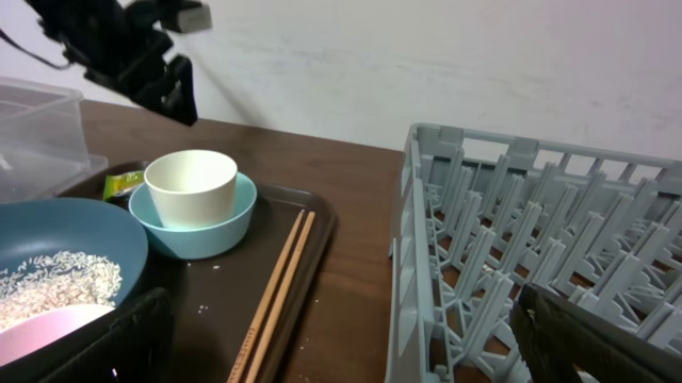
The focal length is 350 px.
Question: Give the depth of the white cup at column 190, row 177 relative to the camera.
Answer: Close to 32.9 cm.

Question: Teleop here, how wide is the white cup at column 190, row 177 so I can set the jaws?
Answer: I'd say 6.5 cm.

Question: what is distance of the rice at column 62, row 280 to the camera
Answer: Around 28.6 cm.

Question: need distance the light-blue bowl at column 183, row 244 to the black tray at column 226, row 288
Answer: They're about 5.4 cm apart.

